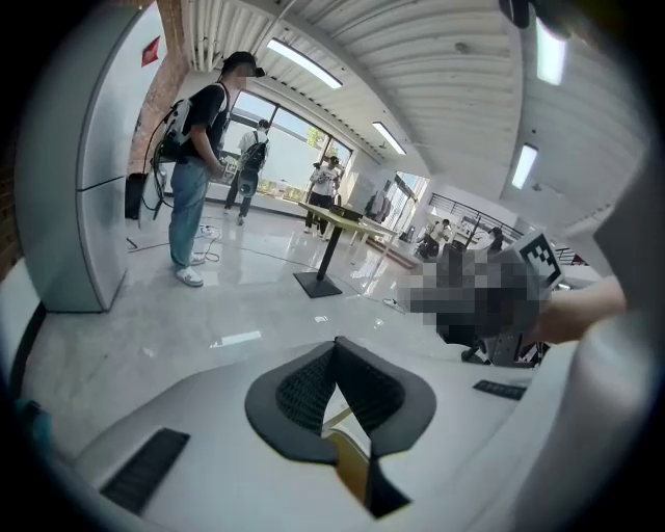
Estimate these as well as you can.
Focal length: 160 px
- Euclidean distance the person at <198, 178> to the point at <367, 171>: 4.96 m
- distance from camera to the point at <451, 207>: 5.11 m
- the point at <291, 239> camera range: 2.44 m
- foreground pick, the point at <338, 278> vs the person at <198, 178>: the person at <198, 178>
